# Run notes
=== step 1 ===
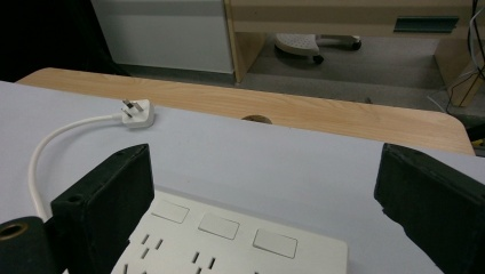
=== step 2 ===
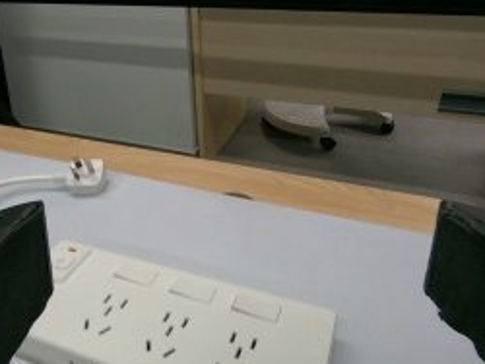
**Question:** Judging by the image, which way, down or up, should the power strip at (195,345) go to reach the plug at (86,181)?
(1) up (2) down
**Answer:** (1) up

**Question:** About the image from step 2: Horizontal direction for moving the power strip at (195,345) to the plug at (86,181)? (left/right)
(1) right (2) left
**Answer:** (2) left

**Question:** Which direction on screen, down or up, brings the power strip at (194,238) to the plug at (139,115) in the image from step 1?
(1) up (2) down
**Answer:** (1) up

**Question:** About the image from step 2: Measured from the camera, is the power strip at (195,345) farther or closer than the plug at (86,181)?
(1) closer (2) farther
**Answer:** (1) closer

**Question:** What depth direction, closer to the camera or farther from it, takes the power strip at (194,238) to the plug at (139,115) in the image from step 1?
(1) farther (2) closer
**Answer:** (1) farther

